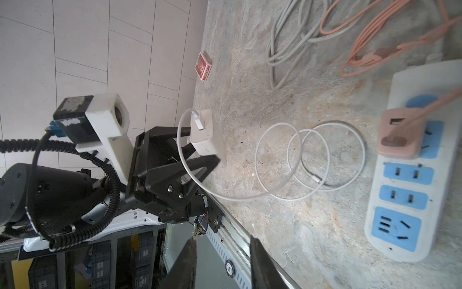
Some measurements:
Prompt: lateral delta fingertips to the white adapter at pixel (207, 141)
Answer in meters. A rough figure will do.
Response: Close to 0.02 meters to the left.

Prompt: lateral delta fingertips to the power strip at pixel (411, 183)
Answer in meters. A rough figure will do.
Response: Close to 0.20 meters to the right.

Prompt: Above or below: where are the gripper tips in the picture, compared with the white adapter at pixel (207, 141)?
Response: In the picture, the gripper tips are below the white adapter at pixel (207, 141).

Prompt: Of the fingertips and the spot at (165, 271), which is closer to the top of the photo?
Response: The fingertips are closer to the top edge than the spot at (165, 271).

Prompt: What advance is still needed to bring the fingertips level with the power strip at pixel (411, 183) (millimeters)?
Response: The power strip at pixel (411, 183) is 78 millimeters ahead.

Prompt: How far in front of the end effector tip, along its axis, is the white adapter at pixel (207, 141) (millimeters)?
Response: Something like 103 millimeters.

